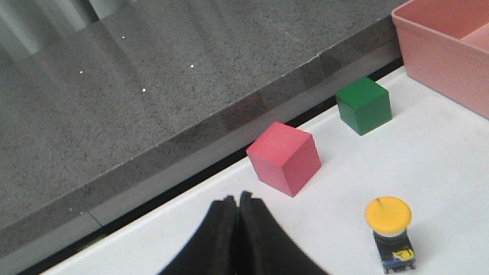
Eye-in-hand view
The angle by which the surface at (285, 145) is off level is 2°.
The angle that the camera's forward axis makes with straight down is 51°.
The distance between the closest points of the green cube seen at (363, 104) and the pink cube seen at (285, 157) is 63 millimeters.
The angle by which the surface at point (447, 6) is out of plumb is 1°.
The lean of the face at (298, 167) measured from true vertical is 0°.
